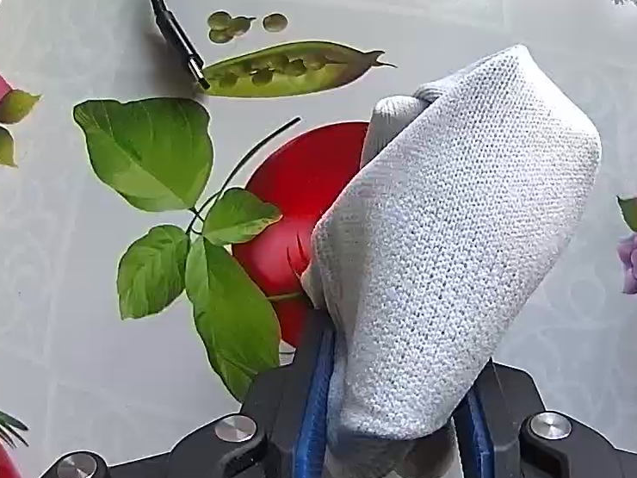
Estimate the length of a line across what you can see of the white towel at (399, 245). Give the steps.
Real size ≈ 3.9 cm
Endpoints: (329, 210), (521, 307)
Size in the image = sqrt((521 - 329)^2 + (307 - 210)^2) = 215 px
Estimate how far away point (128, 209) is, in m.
0.14
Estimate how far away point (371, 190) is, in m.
0.09
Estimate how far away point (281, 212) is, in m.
0.14
